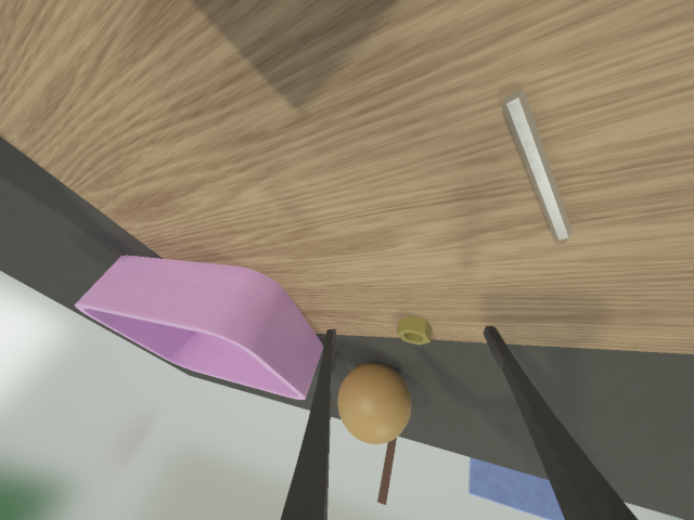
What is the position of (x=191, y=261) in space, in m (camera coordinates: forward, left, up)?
(0.222, 0.118, -0.001)

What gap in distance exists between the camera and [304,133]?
0.356 ft

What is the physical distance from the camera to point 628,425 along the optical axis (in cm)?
23.1

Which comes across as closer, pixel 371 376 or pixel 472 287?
pixel 472 287

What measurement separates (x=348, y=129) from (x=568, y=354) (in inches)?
7.26

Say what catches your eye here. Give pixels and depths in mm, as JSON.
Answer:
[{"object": "ball", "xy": [374, 403], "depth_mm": 238}, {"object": "tray", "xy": [213, 310], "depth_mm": 185}, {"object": "nut", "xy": [415, 327], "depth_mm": 186}]

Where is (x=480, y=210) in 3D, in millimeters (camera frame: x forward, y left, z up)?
(113, -52, 19)

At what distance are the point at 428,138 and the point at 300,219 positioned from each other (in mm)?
74

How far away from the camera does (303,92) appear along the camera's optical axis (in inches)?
3.80

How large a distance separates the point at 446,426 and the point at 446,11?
45.9 cm

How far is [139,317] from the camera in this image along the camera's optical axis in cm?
20.1

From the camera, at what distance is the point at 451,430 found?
0.417m

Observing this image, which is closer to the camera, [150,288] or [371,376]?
[150,288]

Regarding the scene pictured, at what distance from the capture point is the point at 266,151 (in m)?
0.120

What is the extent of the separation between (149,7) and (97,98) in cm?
5.7

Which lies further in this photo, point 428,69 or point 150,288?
point 150,288

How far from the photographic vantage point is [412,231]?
0.432ft

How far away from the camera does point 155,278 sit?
219mm
